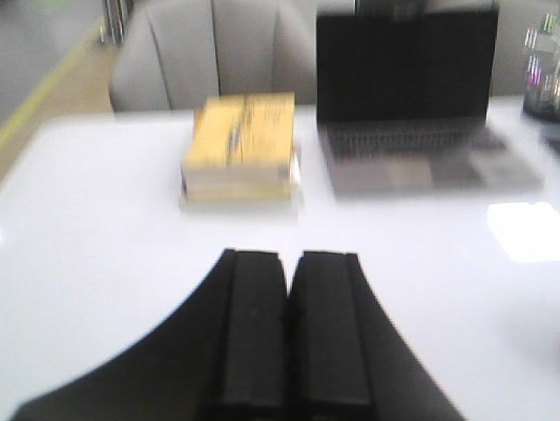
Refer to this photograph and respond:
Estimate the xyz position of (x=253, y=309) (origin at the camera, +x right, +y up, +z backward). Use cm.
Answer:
(-0.5, -1.8, -9.6)

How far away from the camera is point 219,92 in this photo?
1.223 m

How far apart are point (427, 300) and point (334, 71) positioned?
0.424 meters

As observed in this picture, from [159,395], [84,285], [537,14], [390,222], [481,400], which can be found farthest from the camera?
[537,14]

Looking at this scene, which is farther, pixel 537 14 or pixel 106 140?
pixel 537 14

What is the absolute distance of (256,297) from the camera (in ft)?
0.327

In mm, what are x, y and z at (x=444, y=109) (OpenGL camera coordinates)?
(286, 174, -879)

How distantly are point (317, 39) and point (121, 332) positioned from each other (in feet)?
1.719

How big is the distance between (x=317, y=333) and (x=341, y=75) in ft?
2.601

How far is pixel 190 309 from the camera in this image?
9.2 centimetres

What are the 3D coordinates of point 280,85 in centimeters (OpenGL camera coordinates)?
(0.0, 29.1, -118.7)

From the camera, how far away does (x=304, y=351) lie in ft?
0.276

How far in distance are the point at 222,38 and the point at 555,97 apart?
704 millimetres

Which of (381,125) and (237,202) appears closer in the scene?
(237,202)

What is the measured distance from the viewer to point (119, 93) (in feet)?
3.484

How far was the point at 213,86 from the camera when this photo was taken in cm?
120.9

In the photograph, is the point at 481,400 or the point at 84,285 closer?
the point at 481,400

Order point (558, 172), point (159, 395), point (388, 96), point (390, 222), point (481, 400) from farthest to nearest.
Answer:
1. point (388, 96)
2. point (558, 172)
3. point (390, 222)
4. point (481, 400)
5. point (159, 395)

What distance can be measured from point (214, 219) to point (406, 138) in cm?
35.7

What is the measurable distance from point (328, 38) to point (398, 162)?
0.228 meters

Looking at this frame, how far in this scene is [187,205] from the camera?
711 mm

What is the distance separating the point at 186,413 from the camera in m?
0.066

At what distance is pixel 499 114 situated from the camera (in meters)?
0.933
